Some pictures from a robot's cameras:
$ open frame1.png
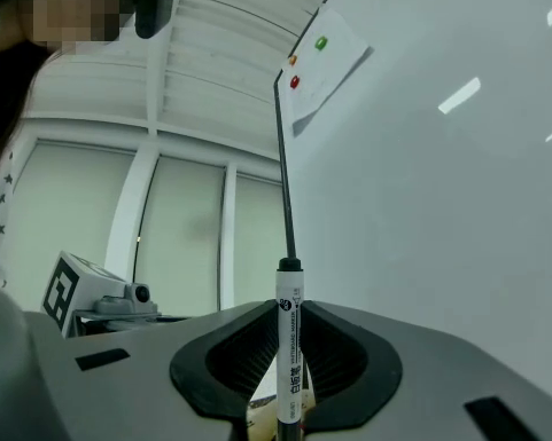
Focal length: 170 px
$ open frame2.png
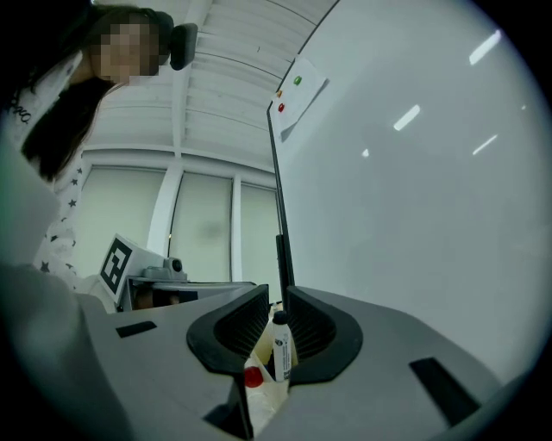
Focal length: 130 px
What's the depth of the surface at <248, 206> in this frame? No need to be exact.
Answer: Approx. 81 inches
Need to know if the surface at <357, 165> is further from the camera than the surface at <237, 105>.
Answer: No
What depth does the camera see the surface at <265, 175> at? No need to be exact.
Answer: Approx. 86 inches
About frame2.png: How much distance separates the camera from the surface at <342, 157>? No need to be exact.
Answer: Approx. 6 inches
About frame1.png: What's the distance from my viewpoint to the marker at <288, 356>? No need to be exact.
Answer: Approx. 4 inches
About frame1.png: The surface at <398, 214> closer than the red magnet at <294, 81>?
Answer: Yes
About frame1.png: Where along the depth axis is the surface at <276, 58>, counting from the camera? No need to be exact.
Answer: Approx. 48 inches
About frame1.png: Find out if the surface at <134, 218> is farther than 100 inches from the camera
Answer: No
